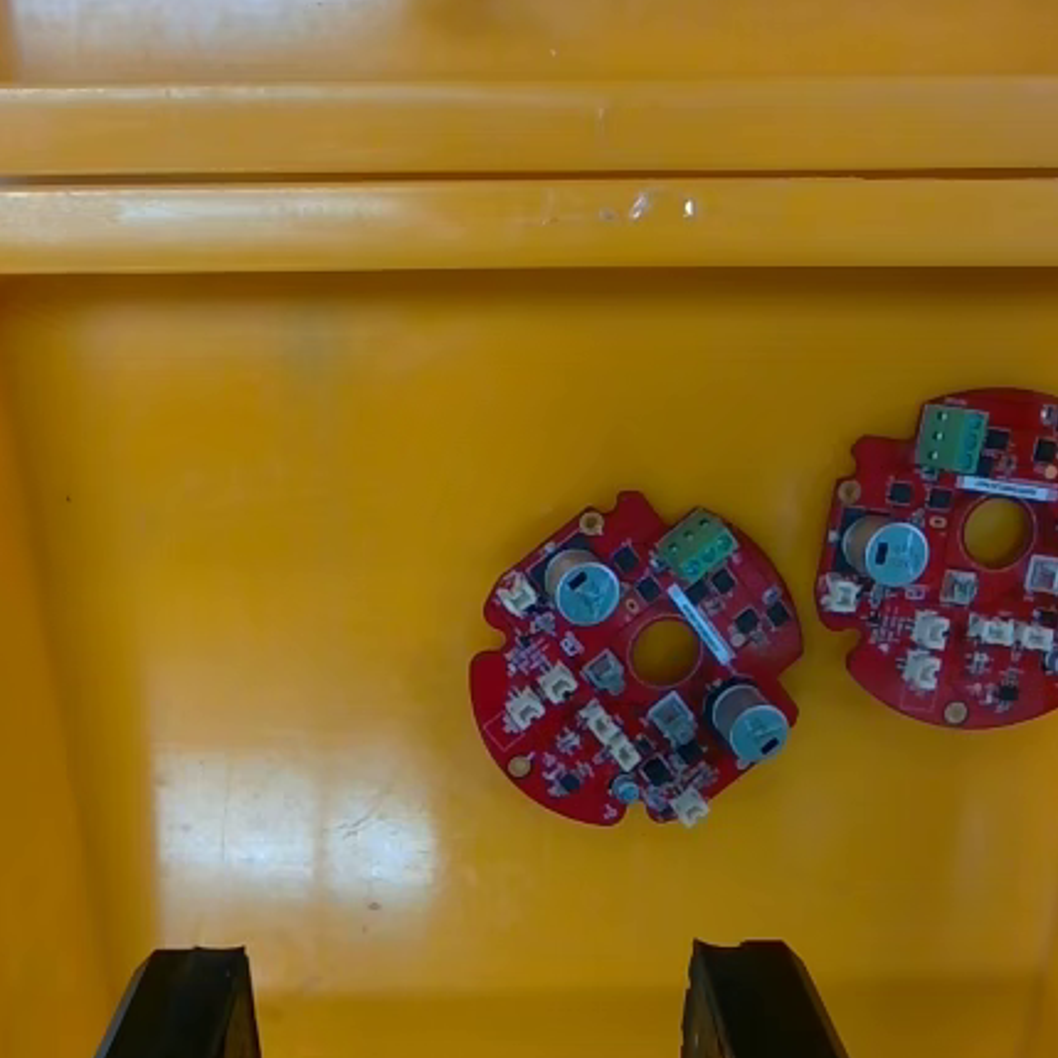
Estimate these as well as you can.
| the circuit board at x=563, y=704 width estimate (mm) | 89 |
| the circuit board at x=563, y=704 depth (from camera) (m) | 0.257 |
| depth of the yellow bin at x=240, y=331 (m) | 0.239 |
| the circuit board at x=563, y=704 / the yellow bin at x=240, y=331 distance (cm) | 12.6 |
